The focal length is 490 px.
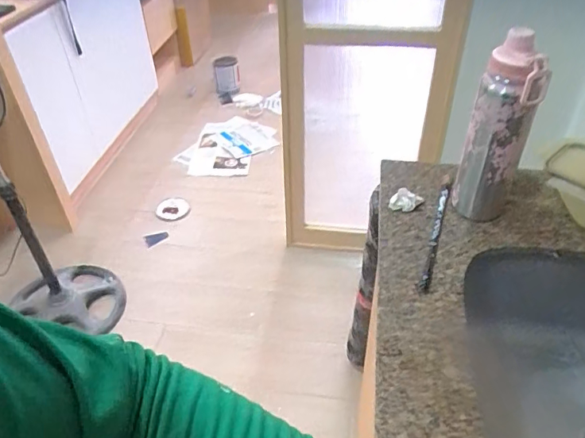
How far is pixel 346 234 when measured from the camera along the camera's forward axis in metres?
2.022

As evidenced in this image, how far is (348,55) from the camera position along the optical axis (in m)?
2.488

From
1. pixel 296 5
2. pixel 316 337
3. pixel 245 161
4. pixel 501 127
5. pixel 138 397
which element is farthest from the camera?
pixel 245 161

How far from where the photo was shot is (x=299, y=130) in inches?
62.28

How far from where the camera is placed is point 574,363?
79.1 cm

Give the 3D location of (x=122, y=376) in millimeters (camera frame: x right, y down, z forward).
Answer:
(-103, 95, 293)

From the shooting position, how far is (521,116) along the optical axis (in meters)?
0.642

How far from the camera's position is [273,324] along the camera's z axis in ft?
5.753

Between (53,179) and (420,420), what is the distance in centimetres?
190.7

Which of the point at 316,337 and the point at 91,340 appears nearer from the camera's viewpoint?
the point at 91,340

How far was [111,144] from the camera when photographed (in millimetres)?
2383

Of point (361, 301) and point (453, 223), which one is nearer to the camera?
point (453, 223)

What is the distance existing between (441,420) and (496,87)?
0.427 meters

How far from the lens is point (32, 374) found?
0.812ft

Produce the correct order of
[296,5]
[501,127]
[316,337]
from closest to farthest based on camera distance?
[501,127]
[296,5]
[316,337]

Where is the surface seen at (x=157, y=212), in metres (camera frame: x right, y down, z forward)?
(-0.612, -0.031, 2.207)

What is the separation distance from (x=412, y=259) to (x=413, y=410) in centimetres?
23.2

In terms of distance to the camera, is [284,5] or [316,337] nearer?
[284,5]

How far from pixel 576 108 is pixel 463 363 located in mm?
1152

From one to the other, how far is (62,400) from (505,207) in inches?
27.96

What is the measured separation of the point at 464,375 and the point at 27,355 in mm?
454

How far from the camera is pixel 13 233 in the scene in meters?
1.639

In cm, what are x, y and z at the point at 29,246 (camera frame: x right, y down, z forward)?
(-89.8, 9.3, 165.5)
